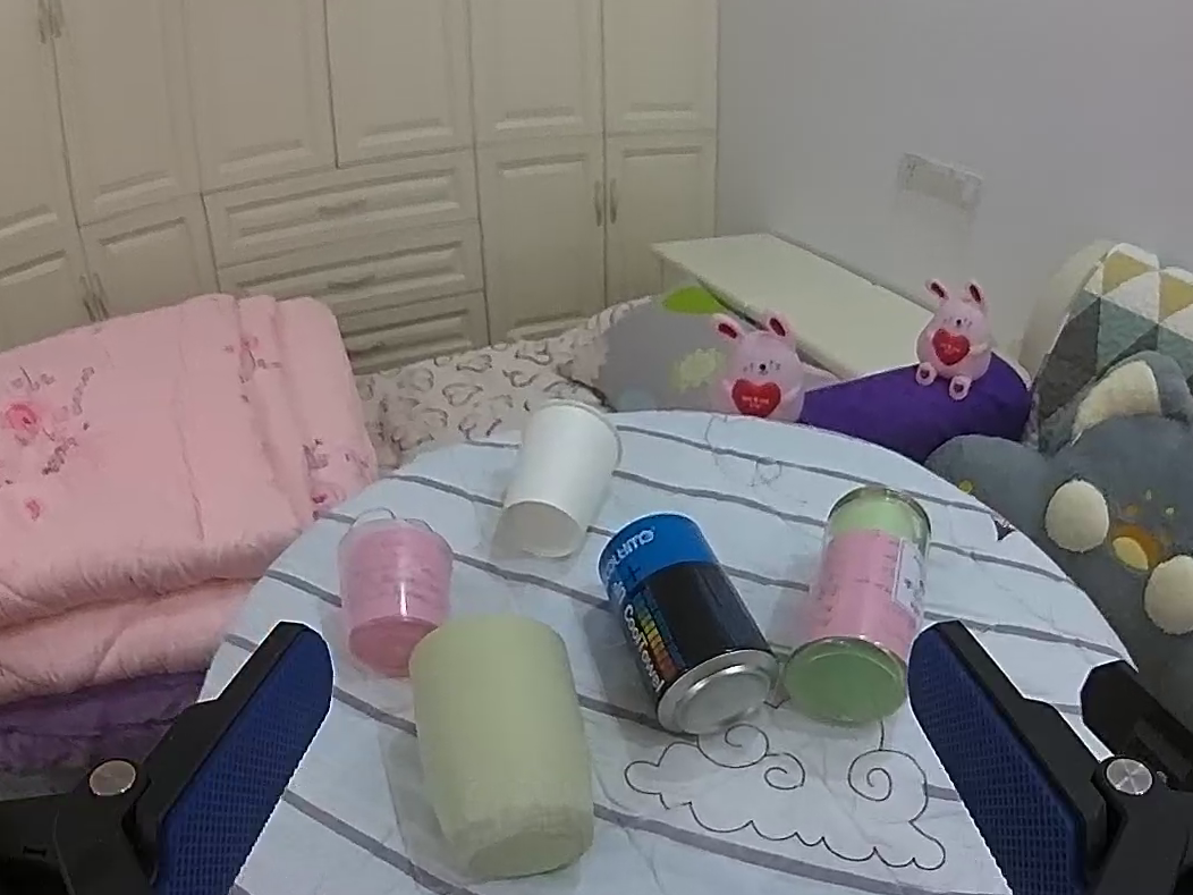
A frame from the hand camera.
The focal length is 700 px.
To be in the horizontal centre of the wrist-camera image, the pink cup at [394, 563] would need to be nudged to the right.
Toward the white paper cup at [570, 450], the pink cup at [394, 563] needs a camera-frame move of 9 cm to the right, 6 cm up and 9 cm forward.
